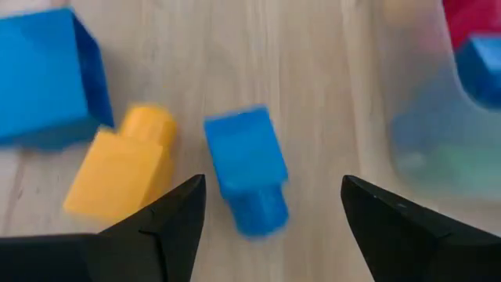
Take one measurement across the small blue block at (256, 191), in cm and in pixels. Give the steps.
True size ≈ 5.8 cm
Endpoints: (235, 113), (268, 234)
Size in pixels = √((268 − 235)² + (234 − 113)²) = 125 px
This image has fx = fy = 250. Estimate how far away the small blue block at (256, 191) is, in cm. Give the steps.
Distance from the camera = focal length × true size / size in pixels = 250 × 5.8 / 125 = 11.6 cm
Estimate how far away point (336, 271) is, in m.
0.128
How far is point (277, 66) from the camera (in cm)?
16.0
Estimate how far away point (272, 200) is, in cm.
11.5
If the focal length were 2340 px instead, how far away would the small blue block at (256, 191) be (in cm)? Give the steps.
Distance from the camera = focal length × true size / size in pixels = 2340 × 5.8 / 125 = 108.6 cm
